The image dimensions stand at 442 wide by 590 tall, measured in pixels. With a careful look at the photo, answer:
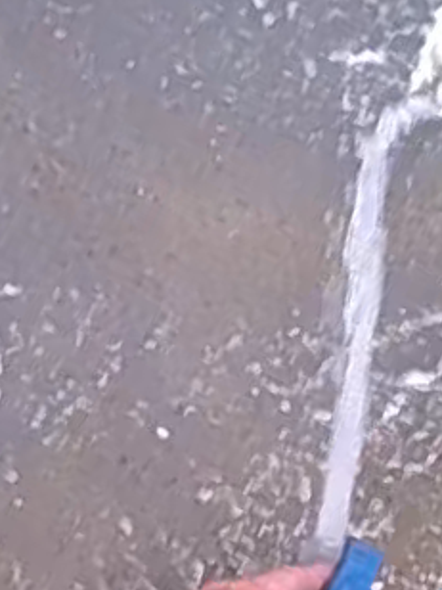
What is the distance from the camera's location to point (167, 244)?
153.4 cm

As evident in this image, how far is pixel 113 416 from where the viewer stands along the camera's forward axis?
1.445 m

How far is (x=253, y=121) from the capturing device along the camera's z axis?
1.590m

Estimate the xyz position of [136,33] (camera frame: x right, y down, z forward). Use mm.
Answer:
(-126, -391, 1659)

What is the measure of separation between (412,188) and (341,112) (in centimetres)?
15.2

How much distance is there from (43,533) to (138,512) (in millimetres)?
123

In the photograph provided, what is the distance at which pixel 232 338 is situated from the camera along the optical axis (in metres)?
1.469

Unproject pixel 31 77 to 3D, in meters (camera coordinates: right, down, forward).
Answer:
(-0.280, -0.322, 1.644)

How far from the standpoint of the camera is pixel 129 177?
156.8 centimetres

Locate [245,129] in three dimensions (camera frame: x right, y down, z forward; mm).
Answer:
(36, -237, 1587)

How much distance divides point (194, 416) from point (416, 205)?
421 millimetres

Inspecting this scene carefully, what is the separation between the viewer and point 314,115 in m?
1.585

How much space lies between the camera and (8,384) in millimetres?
1474

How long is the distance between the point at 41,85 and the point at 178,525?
0.678m

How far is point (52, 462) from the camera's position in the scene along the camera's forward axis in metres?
1.433

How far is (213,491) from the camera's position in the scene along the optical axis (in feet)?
4.615

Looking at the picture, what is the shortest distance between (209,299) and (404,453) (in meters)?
0.324
